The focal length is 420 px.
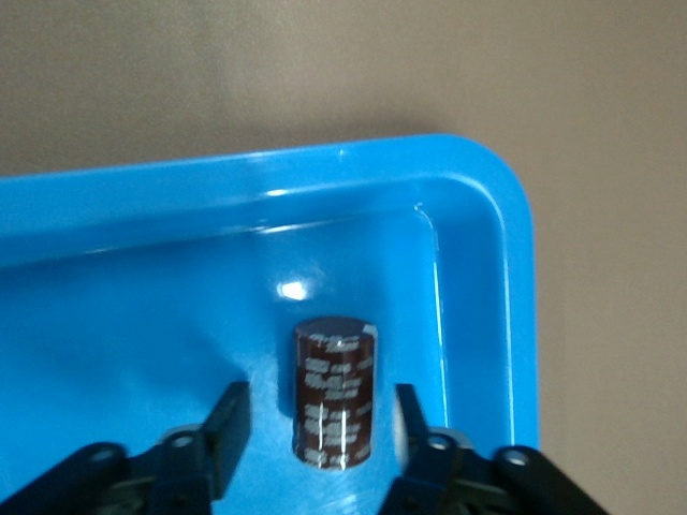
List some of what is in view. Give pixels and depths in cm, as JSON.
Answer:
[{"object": "tray floor", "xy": [129, 354], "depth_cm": 14.1}, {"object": "dark brown electrolytic capacitor", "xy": [334, 394], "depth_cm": 13.7}]

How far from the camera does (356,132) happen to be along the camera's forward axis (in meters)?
0.153

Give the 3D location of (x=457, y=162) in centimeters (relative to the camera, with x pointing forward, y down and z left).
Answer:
(13.2, -3.2, -3.5)

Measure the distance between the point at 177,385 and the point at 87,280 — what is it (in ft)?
0.154

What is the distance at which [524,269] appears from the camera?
0.147 meters

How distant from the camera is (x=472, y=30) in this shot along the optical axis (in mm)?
160

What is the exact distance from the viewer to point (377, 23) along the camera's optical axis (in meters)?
0.149

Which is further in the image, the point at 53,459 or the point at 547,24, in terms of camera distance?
the point at 547,24

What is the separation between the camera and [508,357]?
0.152 m

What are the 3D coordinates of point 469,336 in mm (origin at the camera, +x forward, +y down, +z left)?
(164, 29, -48)

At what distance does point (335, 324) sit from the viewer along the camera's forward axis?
5.91 inches

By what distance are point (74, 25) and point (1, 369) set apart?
0.109 metres

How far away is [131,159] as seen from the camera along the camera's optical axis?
13.3 cm

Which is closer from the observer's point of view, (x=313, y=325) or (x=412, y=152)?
(x=412, y=152)

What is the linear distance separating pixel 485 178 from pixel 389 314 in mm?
64

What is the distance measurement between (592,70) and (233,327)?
184 mm

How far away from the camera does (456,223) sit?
155 mm

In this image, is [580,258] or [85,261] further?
[580,258]
